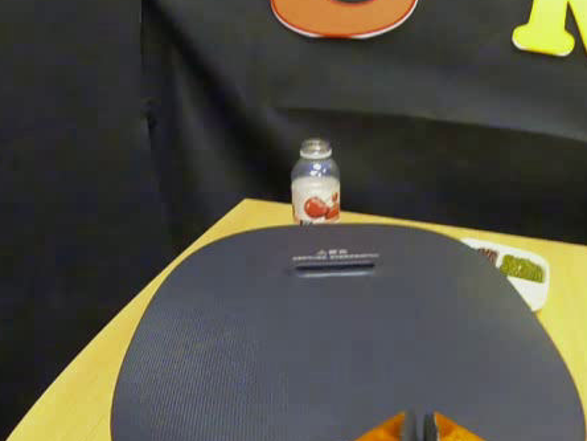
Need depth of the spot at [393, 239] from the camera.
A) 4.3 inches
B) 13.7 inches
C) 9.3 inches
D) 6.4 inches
C

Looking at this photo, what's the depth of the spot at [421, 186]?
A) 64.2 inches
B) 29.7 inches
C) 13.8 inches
B

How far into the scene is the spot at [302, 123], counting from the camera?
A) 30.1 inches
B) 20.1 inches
A

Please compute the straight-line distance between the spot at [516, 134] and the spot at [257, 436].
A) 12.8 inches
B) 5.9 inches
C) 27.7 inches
C

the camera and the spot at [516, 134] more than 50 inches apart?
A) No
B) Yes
A

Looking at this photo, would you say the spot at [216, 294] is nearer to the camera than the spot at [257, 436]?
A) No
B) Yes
A

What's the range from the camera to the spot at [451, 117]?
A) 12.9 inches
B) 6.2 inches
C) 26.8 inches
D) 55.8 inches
C

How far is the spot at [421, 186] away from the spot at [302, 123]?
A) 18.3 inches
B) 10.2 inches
B

